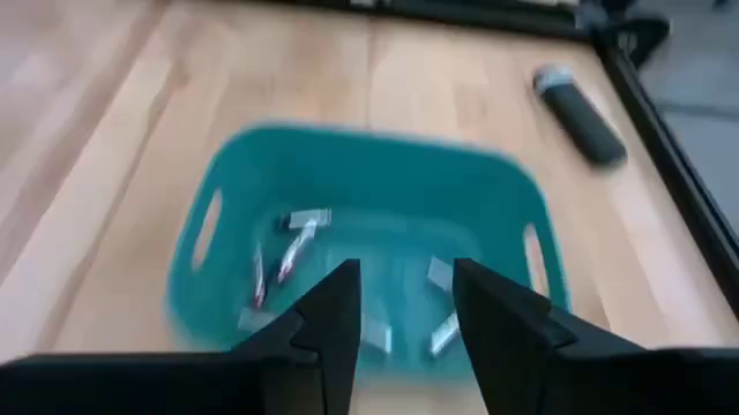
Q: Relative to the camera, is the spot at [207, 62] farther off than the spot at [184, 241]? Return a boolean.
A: True
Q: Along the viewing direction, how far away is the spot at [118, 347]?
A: I'd estimate 8.9 inches.
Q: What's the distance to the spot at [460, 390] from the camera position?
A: The depth is 9.5 inches.
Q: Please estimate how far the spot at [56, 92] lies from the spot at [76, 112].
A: They're about 1.3 inches apart.
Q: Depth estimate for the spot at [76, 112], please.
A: About 12.7 inches from the camera.
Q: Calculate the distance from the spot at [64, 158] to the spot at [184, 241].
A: approx 7.6 inches
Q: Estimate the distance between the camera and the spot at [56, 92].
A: 13.1 inches, roughly.
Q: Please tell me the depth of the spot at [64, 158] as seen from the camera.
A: The camera is 11.6 inches from the spot at [64, 158].
